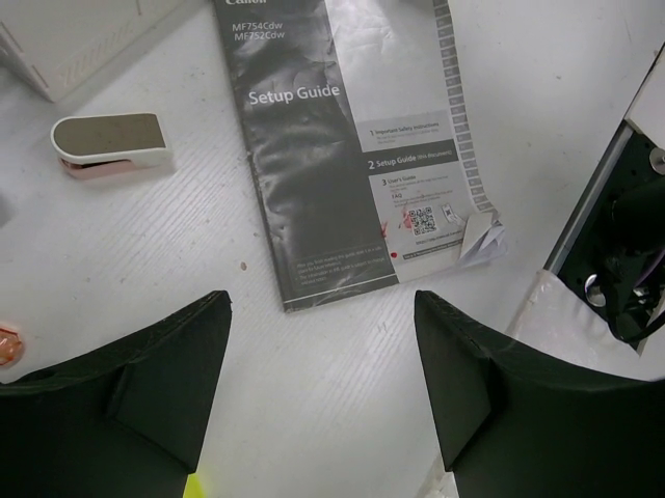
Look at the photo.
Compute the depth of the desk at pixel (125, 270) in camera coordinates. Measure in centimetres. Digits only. 26
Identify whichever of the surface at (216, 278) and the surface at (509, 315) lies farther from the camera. surface at (509, 315)
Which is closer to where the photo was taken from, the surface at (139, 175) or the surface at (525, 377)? surface at (525, 377)
